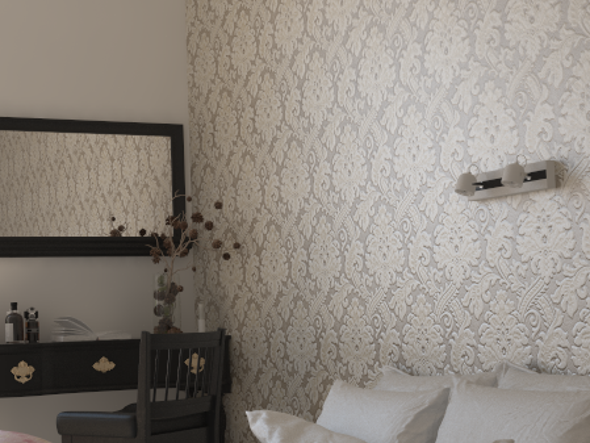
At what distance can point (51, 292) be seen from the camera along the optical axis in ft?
15.3

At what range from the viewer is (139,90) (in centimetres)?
494

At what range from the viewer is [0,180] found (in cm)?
461

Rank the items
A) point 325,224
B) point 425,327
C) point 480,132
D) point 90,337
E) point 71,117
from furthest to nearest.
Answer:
1. point 71,117
2. point 90,337
3. point 325,224
4. point 425,327
5. point 480,132

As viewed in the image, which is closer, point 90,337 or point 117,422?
point 117,422

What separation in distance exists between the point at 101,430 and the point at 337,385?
0.87m

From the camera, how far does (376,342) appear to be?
3.73m

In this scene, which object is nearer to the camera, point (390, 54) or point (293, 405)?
point (390, 54)

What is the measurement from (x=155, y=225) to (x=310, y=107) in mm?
1121

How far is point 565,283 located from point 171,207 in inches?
91.6

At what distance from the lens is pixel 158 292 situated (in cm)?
463

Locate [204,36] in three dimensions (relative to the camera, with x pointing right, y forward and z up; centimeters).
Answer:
(-39, 490, 79)

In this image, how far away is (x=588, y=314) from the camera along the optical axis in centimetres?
291

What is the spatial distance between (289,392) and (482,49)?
5.10 feet

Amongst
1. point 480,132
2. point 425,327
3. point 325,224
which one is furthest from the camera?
point 325,224

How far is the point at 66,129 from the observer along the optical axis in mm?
4754

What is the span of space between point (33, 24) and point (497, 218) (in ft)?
7.79

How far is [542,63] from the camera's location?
10.0 feet

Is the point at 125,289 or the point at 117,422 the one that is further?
the point at 125,289

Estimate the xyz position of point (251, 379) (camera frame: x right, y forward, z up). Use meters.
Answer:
(-0.17, 4.50, -0.61)

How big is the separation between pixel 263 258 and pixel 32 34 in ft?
4.49

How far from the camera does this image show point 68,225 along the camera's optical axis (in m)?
4.73

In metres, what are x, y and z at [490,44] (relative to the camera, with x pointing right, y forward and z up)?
(0.53, 3.24, 0.49)
